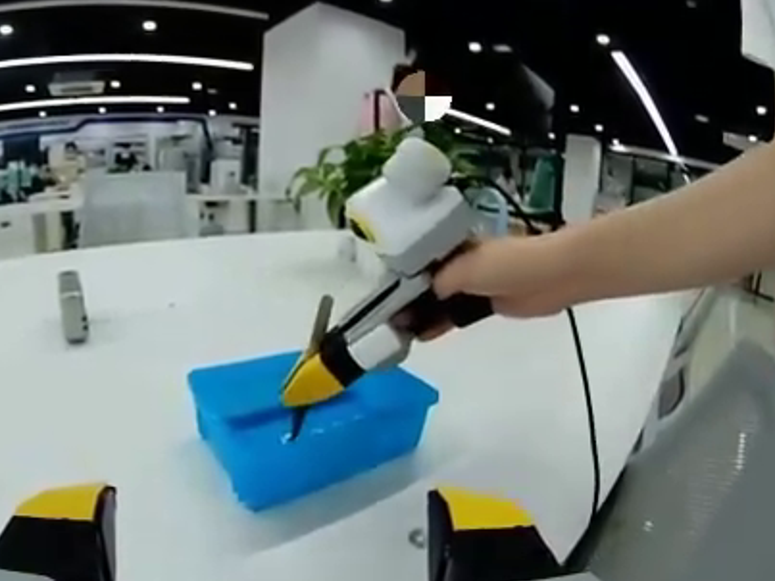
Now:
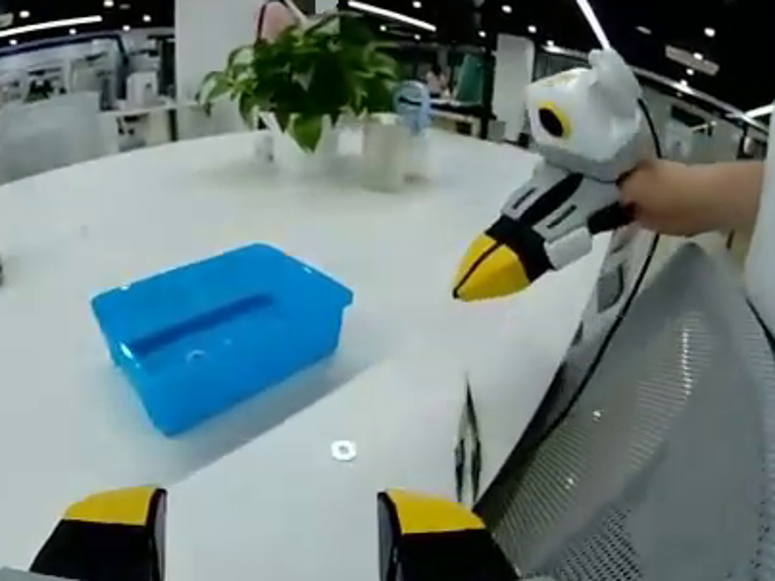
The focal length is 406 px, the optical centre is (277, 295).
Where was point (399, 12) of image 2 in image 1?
[474, 115]
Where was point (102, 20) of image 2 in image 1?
[190, 102]
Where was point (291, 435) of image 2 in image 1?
[371, 522]
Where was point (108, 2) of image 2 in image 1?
[197, 85]
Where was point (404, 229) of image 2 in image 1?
[481, 336]
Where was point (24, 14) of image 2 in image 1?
[114, 84]
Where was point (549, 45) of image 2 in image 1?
[614, 144]
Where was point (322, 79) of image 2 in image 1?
hidden
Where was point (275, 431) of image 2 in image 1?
[357, 517]
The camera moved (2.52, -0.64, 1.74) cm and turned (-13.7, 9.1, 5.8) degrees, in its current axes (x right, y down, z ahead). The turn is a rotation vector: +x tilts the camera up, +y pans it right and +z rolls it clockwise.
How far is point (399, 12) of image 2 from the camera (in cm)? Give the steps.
Same point in image 1: (474, 115)
Lens distortion: too large to triangulate
Depth by eye ≈ 406.9 cm
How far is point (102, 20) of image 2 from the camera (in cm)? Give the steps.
Same point in image 1: (190, 102)
Lens distortion: too large to triangulate
Depth by eye ≈ 366.5 cm
